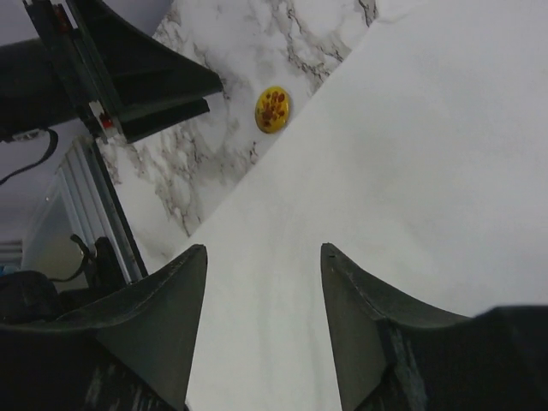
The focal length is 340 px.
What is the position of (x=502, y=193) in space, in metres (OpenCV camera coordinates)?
(0.142, -0.008, 0.209)

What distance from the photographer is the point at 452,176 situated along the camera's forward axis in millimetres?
226

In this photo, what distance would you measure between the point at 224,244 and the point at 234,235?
0.02 meters

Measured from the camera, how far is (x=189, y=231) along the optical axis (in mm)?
379

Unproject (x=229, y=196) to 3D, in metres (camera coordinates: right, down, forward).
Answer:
(-0.049, -0.011, 0.346)

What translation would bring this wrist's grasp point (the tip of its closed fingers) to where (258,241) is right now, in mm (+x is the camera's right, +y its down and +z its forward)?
(-11, 13, 172)

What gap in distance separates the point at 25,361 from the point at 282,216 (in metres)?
0.26

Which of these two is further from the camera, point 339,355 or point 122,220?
point 122,220

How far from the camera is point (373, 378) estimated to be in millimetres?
70

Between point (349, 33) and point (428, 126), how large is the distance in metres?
0.11

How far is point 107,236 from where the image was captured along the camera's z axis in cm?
48.1

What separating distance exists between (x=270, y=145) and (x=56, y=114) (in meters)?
0.17

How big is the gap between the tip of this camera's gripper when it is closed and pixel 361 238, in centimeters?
13.4

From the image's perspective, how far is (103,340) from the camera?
61 millimetres

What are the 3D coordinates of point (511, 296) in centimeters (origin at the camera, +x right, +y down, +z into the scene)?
(14.3, 5.4, 20.2)

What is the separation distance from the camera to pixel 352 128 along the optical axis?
27.2 centimetres

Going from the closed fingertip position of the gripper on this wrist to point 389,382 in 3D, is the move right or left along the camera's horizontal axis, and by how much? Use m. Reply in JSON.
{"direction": "right", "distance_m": 0.027}

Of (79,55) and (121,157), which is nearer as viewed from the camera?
(79,55)

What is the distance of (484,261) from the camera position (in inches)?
8.35

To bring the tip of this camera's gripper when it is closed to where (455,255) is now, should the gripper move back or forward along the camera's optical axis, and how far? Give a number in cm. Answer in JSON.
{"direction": "forward", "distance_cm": 7.3}

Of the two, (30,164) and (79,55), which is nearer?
(79,55)

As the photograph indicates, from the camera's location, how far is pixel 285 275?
0.30 m

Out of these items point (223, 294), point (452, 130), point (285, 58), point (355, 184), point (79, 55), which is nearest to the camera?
point (79, 55)

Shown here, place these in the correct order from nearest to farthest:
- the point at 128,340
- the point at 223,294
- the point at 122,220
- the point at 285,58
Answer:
1. the point at 128,340
2. the point at 285,58
3. the point at 223,294
4. the point at 122,220

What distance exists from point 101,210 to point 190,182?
0.20 m

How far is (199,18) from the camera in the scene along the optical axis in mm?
395

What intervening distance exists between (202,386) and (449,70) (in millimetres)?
366
